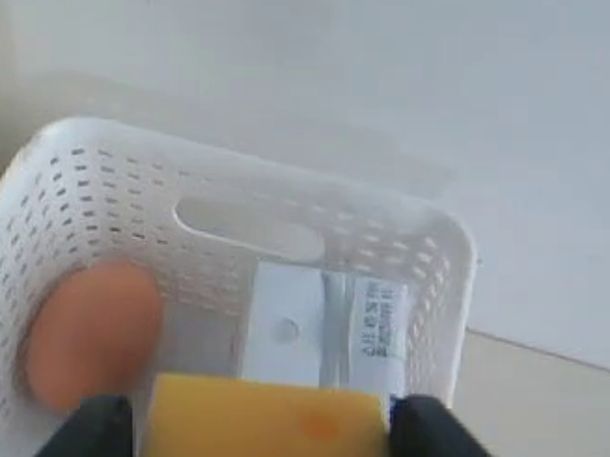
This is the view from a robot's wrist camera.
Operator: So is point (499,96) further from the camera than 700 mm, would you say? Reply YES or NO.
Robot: NO
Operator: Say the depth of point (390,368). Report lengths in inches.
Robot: 9.1 in
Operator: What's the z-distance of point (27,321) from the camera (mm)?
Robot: 312 mm
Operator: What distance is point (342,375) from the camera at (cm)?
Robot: 22.8 cm
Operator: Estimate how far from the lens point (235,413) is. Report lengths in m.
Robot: 0.107 m
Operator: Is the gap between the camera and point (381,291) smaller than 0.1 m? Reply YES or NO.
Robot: NO
